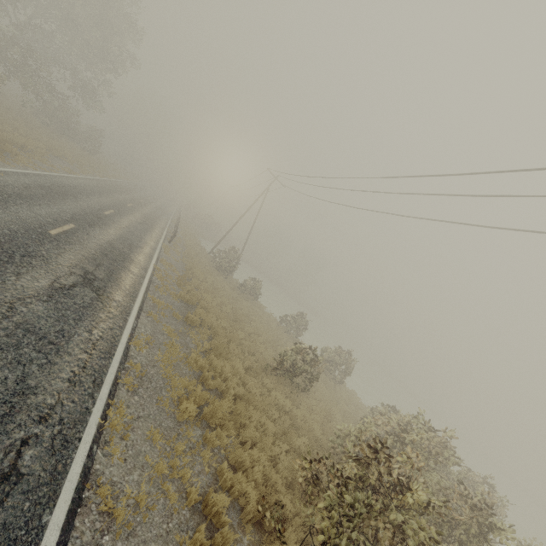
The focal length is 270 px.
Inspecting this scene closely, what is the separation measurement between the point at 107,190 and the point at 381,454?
25.8 meters

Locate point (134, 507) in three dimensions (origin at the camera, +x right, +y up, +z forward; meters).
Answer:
(-2.24, -3.79, 4.41)

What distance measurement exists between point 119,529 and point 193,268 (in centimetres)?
1688

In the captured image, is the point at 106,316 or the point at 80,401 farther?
the point at 106,316

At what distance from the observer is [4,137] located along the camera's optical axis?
49.1 ft

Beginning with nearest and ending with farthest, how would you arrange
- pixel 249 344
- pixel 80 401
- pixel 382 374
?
pixel 80 401
pixel 249 344
pixel 382 374

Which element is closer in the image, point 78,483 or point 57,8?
point 78,483

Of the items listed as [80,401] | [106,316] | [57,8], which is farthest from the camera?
[57,8]

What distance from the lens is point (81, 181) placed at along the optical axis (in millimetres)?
19672

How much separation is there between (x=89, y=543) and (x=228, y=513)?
269 cm

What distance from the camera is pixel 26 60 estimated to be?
2275 cm

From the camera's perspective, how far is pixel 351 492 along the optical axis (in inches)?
233

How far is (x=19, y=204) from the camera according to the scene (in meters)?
9.95

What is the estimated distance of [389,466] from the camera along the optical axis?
18.1ft

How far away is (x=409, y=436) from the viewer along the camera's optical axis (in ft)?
29.1

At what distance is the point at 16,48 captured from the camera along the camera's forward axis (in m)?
21.8

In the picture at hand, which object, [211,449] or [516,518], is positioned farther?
[516,518]

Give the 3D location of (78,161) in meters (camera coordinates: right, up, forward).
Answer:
(-18.03, 10.34, 25.36)

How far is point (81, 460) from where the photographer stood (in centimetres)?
431

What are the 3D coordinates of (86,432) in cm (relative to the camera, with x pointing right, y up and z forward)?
(-323, -276, 473)
